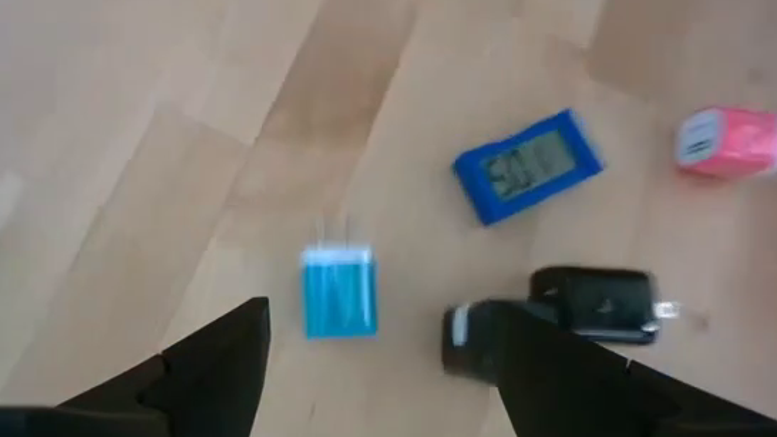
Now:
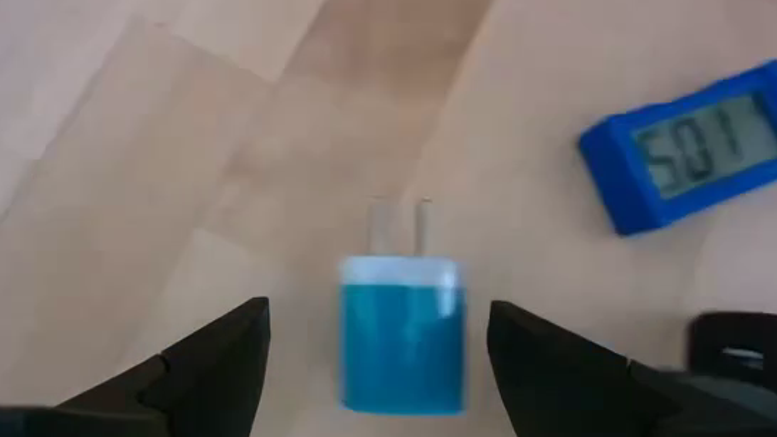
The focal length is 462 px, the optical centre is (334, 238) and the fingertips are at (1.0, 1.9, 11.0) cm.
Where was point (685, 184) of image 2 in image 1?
[514, 192]
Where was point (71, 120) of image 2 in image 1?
[122, 178]
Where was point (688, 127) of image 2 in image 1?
[513, 156]
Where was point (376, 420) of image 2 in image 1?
[325, 345]
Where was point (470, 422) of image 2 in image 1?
[383, 339]
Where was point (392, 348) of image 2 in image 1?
[333, 301]
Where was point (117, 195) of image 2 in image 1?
[156, 225]
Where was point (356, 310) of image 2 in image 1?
[310, 282]
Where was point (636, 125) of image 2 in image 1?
[484, 157]
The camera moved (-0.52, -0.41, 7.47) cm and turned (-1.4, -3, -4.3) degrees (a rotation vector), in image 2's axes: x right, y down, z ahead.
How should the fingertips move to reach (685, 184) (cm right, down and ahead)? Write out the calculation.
In image 1: (514, 192)
Lens distortion: small
With the camera's turn undone = (514, 192) rotated by (1.4, 3, 4.3) degrees = (546, 194)
Parallax in x = 546 - 685 = -139 px
Pixels from centre = 546 - 334 = 212 px
Depth = (focal length · move right - pixels from centre · move ahead) / parallax = (462 · (-0.52) - 212 · 7.47) / (-139) = (-240.24 - 1583.64) / (-139) = -1823.88 / (-139) = 13.1 cm
Right of the camera ≈ 10.1 cm
Down from the camera ≈ -1.5 cm
From the fingertips = (right, down, depth) - fingertips = (10.1, -1.5, 13.1) - (1.0, 1.9, 11.0) = (9.1, -3.4, 2.1) cm
Between the fingers? no
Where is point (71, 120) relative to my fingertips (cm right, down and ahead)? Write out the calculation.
In image 1: (122, 178)
Lens distortion: small
With the camera's turn undone = (122, 178) rotated by (1.4, 3, 4.3) degrees = (155, 153)
Parallax in x = 155 - 71 = 84 px
Pixels from centre = 155 - 334 = -179 px
Depth = (focal length · move right - pixels from centre · move ahead) / parallax = (462 · (-0.52) - (-179) · 7.47) / 84 = (-240.24 - (-1337.13)) / 84 = 1096.89 / 84 = 13.1 cm
Right of the camera = (x - centre x) · depth / focal length = (71 - 334) · 13.1 / 462 = -7.5 cm
Down from the camera = (y - centre y) · depth / focal length = (120 - 238) · 13.1 / 462 = -3.3 cm
From the fingertips = (right, down, depth) - fingertips = (-7.5, -3.3, 13.1) - (1.0, 1.9, 11.0) = (-8.5, -5.2, 2.1) cm
Between the fingers? no
